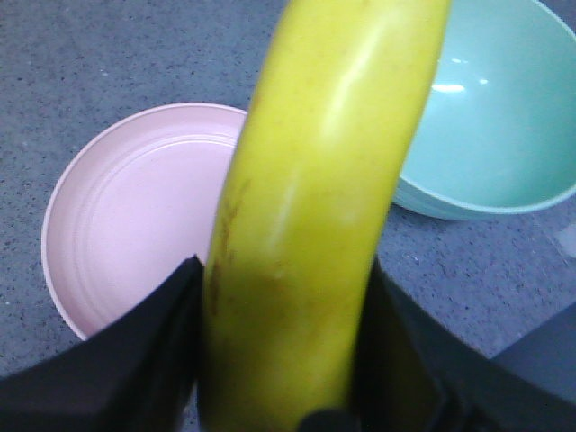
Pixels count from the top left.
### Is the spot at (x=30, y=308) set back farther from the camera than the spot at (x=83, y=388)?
yes

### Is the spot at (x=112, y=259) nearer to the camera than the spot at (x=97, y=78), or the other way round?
the spot at (x=112, y=259)

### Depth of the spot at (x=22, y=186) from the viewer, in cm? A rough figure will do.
32 centimetres

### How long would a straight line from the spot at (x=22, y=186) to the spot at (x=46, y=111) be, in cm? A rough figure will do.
7 centimetres

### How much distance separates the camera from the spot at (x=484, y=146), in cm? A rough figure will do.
38 centimetres

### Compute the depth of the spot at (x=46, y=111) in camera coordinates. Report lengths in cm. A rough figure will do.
35 centimetres

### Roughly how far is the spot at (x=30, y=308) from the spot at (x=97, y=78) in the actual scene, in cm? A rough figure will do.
19 centimetres

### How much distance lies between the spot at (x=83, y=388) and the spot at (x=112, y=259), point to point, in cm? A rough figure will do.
26 centimetres

